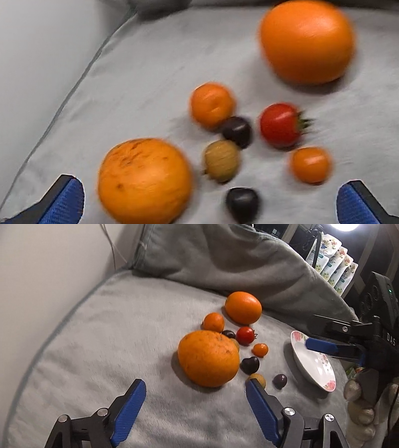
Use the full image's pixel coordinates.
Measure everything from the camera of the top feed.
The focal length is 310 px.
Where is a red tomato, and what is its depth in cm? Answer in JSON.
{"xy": [280, 124], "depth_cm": 20.7}
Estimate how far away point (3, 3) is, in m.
0.30
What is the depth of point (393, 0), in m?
0.24
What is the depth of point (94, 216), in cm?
25.1
